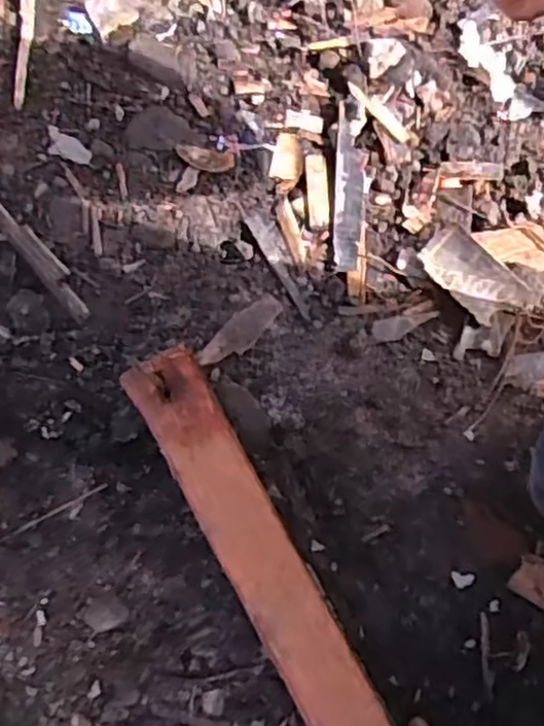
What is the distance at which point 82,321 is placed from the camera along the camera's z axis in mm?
469

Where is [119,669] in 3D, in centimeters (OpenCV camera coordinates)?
(-8.9, 17.8, 41.9)

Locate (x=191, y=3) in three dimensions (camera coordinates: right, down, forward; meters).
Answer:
(-0.061, -0.275, 0.540)

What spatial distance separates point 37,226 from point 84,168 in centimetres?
5.4

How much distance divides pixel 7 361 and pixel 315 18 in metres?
0.347

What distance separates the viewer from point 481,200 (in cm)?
53.8

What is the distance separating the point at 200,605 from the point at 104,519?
78 mm

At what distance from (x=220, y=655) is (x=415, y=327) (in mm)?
257

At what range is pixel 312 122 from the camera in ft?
1.747

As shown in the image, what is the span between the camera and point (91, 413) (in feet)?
1.492

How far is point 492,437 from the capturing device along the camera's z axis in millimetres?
499

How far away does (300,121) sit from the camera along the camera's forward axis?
1.744 ft

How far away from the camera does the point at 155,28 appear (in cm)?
52.9

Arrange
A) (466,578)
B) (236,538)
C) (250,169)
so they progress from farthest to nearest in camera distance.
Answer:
(250,169) → (466,578) → (236,538)

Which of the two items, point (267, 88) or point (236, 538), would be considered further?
point (267, 88)

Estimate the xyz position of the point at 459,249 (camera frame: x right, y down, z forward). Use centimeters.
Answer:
(13.7, -8.3, 51.3)

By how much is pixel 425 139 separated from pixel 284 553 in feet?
1.100

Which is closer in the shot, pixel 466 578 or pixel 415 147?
pixel 466 578

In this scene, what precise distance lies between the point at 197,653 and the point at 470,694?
0.173 metres

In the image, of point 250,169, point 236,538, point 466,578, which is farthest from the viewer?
point 250,169

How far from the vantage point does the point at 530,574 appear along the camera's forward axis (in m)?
0.466

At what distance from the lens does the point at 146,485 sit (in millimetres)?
445

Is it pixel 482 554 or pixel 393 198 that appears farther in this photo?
pixel 393 198
